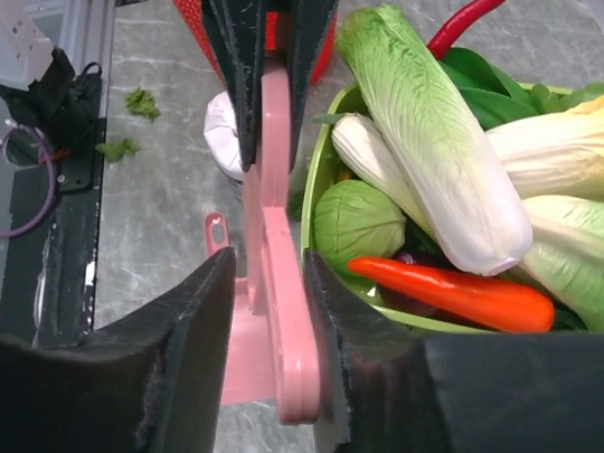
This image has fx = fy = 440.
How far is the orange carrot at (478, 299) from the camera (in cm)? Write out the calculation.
True span: about 17.4 cm
Edges: (347, 266), (552, 318)
Span in pixels = sqrt((552 - 347)^2 + (318 - 266)^2) = 211 px
Distance from the camera = focal length * true span / span in pixels = 440 * 17.4 / 211 = 36.3 cm
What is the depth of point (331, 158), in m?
0.512
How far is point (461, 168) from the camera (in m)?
0.362
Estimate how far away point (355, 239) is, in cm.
42.7
